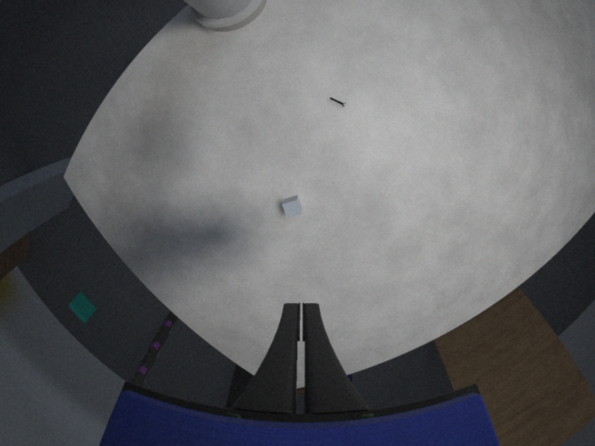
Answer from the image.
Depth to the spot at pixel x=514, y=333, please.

0.902 metres

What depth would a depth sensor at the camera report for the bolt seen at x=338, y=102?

0.235 metres

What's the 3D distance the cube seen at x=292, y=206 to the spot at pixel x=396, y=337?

0.338 metres

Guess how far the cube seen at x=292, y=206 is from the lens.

0.276 metres

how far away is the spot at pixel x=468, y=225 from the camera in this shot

0.292 metres

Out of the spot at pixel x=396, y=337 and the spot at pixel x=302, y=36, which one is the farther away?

The spot at pixel x=396, y=337

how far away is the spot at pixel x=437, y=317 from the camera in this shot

0.376 metres

